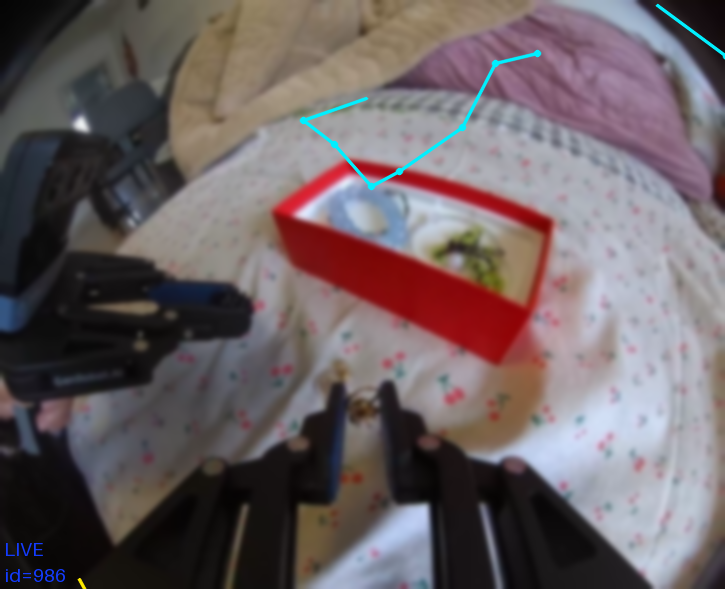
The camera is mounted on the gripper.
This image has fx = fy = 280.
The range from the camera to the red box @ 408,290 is 15.7 cm.
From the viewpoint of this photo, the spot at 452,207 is 18.8 cm away.
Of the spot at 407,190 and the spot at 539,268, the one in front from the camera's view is the spot at 539,268.
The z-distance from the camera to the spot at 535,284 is 13.1 cm.
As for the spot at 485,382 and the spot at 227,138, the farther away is the spot at 227,138.
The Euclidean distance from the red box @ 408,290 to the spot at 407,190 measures 9.4 cm.
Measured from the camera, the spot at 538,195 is 24.4 cm away.
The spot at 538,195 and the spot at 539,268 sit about 17.9 cm from each other.
